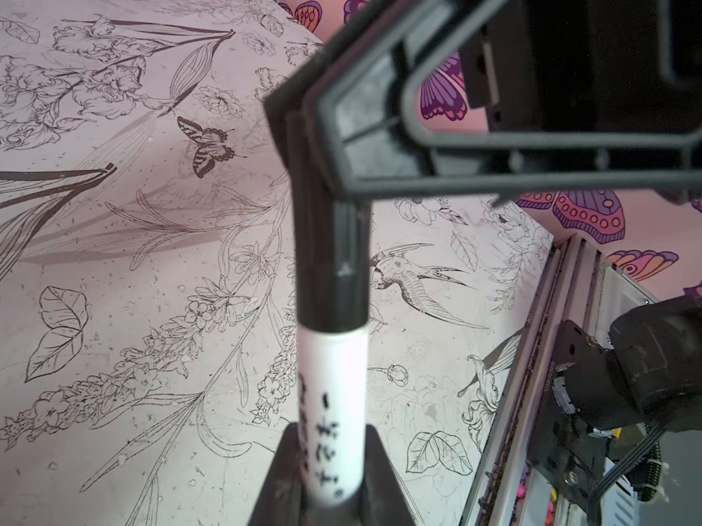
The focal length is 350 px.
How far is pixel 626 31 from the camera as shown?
0.064 m

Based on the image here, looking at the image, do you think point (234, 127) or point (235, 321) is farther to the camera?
point (234, 127)

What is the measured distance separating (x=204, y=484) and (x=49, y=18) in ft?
1.703

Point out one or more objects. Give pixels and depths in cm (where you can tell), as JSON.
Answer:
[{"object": "white pen", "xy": [332, 372], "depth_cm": 6.1}, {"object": "black pen cap", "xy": [332, 274]}]

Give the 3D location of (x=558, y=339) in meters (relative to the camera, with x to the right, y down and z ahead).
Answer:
(0.251, 0.086, 0.450)

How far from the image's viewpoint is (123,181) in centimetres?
32.1

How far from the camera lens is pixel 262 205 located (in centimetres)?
37.6

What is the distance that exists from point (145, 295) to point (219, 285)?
2.31 inches

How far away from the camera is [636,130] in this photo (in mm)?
68

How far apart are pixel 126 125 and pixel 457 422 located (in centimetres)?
43.8

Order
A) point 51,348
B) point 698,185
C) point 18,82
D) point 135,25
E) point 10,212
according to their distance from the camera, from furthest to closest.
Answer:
point 135,25
point 18,82
point 10,212
point 51,348
point 698,185

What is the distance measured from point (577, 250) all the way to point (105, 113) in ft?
2.239

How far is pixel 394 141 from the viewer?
5.2 cm

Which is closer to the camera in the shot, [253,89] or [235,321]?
[235,321]

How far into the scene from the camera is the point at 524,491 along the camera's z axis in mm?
336

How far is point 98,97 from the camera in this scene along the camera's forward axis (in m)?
0.360

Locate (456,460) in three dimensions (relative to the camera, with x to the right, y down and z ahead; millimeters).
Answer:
(91, 161, 322)

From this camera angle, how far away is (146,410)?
24.1 centimetres
